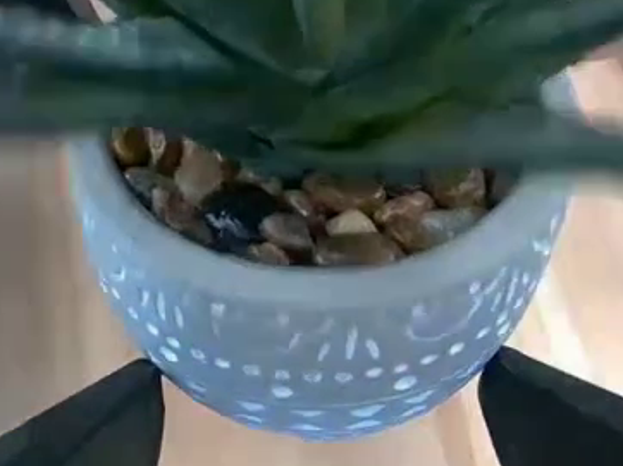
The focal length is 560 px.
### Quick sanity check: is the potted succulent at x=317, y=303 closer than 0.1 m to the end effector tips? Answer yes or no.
yes

